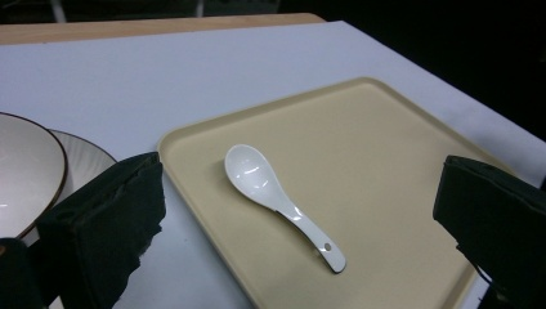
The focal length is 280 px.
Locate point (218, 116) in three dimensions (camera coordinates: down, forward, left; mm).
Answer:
(-40, 295, 56)

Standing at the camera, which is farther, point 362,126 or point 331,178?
point 362,126

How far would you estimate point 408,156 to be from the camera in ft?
1.142

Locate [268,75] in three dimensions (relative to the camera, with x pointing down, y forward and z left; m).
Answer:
(-0.115, 0.407, 0.005)

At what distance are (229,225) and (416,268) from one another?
0.162 metres

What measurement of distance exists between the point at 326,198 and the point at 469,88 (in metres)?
0.766

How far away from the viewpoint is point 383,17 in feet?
3.278

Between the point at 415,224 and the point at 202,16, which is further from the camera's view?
the point at 202,16

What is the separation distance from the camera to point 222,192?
0.241 metres

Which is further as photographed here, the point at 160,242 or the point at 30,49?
the point at 30,49

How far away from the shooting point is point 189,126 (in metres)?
0.275

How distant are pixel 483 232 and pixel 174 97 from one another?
1.021ft

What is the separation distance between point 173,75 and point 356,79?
0.273 m

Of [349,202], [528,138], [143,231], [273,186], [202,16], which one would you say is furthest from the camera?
[202,16]

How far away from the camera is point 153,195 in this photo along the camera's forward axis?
0.271ft

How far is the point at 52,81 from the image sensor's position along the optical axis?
289mm

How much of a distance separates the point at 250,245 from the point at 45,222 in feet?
0.558

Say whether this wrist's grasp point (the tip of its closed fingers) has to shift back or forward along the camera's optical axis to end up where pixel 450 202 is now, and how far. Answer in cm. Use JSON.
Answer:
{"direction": "back", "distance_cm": 3.0}

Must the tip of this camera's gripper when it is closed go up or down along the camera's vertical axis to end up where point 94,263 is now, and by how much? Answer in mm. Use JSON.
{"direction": "down", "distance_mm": 17}

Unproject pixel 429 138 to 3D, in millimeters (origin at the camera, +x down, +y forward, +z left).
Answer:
(-22, 390, -222)

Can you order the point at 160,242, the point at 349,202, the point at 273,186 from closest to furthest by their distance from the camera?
the point at 160,242 < the point at 273,186 < the point at 349,202

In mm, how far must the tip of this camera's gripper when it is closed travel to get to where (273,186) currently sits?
139

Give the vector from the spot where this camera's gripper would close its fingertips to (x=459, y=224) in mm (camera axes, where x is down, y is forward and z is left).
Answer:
(14, -33, -43)

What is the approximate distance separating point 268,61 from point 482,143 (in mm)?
352

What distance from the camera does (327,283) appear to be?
0.207 m

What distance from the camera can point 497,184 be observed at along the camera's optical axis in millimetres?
69

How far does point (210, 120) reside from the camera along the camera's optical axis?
0.288 meters
